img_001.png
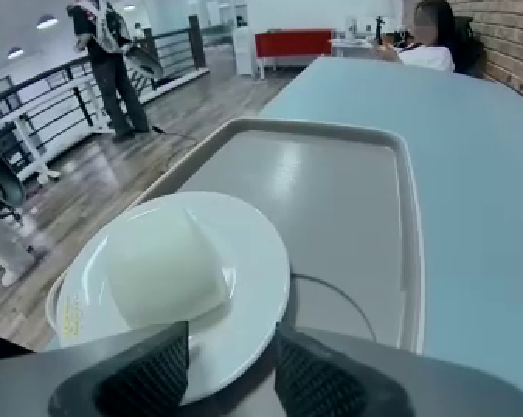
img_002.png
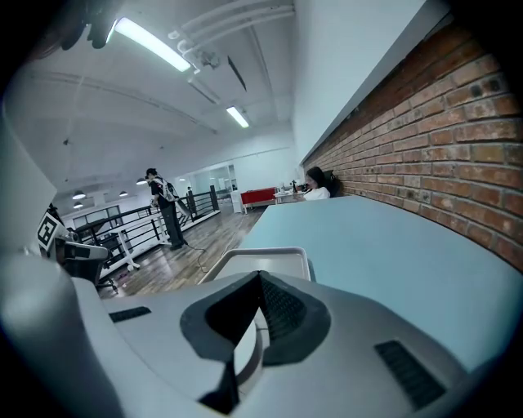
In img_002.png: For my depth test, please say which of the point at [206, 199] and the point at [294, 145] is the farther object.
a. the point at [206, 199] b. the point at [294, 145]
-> a. the point at [206, 199]
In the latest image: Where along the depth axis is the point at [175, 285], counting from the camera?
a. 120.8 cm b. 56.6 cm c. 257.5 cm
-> a. 120.8 cm
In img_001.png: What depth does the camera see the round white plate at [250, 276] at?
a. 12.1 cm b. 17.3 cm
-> a. 12.1 cm
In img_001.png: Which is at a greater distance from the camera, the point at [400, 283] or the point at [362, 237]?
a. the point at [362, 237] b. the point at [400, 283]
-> a. the point at [362, 237]
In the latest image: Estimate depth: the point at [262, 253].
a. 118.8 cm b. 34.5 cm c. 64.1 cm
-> b. 34.5 cm
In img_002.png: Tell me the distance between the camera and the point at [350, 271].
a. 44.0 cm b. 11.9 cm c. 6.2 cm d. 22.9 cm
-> d. 22.9 cm
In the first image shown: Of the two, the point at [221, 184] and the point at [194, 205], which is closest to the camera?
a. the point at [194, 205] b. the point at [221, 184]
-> a. the point at [194, 205]
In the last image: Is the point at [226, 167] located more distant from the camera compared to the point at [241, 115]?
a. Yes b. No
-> a. Yes
